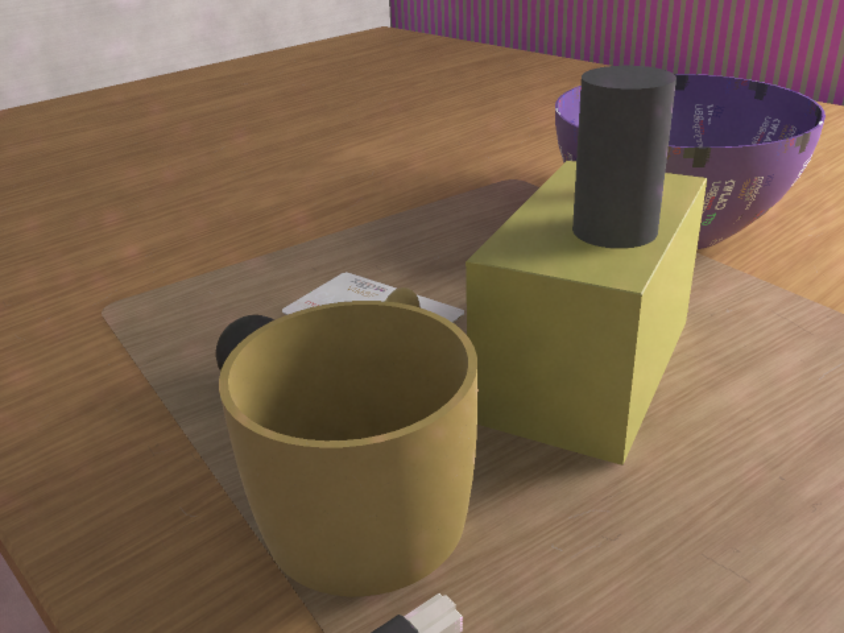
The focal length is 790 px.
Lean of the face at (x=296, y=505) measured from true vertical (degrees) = 2
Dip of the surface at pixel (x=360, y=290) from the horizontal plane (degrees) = 0
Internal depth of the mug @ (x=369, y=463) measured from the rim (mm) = 60
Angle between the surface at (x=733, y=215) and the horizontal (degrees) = 59
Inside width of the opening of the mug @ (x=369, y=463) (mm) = 79
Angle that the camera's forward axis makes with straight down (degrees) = 59
